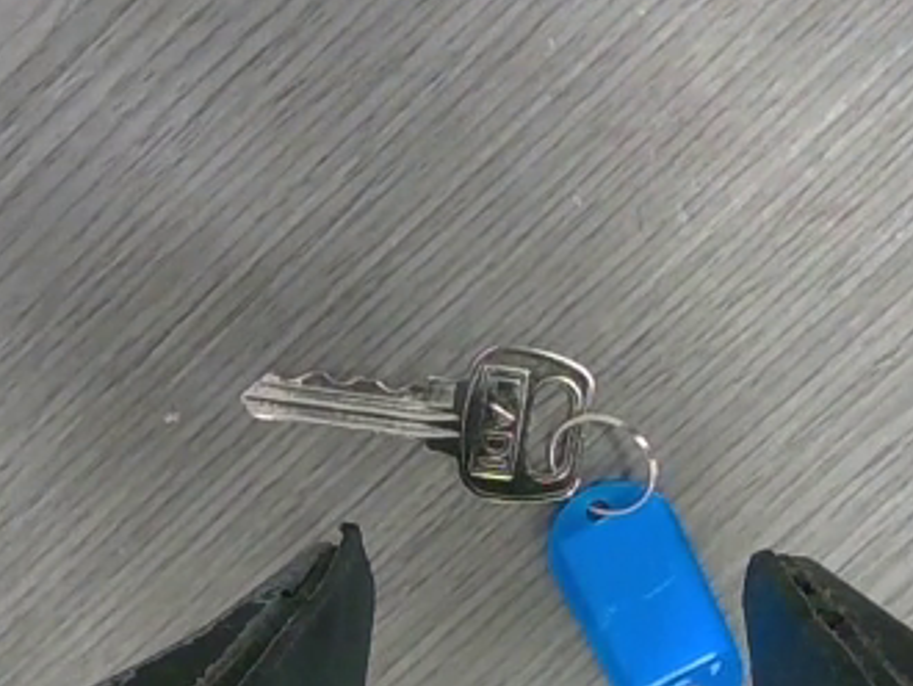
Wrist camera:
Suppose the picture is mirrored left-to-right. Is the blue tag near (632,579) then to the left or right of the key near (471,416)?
left
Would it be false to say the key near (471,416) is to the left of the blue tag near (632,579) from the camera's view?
no
